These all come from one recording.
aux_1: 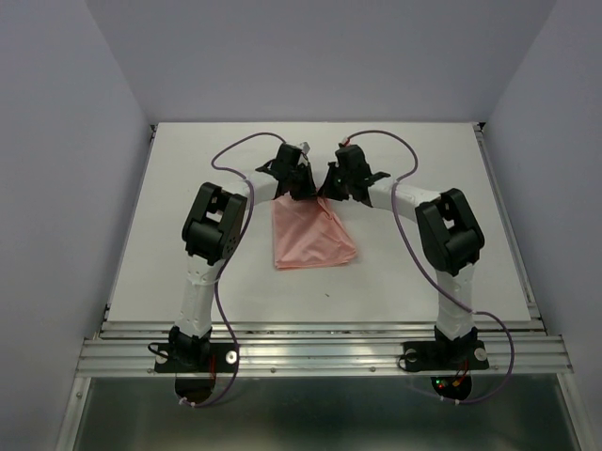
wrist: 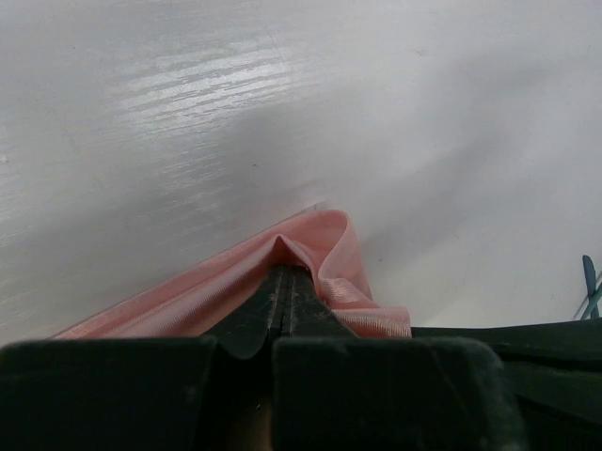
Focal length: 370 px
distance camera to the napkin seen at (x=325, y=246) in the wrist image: 5.9 in
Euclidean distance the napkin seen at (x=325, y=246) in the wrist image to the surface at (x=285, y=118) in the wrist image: 2.1 in
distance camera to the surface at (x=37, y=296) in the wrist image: 4.1 in
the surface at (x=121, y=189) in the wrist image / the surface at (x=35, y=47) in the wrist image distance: 1.6 in
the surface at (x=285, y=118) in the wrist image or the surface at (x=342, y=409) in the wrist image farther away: the surface at (x=285, y=118) in the wrist image
